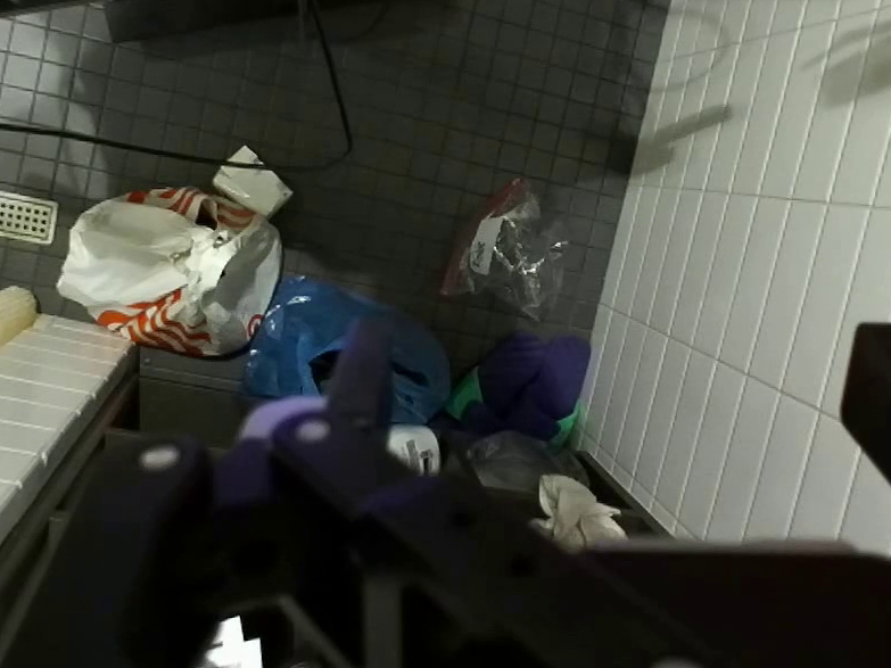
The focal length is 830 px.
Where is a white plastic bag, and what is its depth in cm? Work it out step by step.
Position in the image: (135, 239)
Opposite edges: (71, 234), (269, 300)
Size in the image = sqrt((269 - 71)^2 + (300 - 234)^2) = 209 px
True size: about 32.1 cm
Distance = focal length * true size / size in the image = 830 * 32.1 / 209 = 127.5 cm
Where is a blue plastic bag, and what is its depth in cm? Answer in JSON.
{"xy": [313, 313], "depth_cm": 130.5}
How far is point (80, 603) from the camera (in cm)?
8.3
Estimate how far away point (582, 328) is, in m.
1.58
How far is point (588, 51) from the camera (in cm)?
152.3
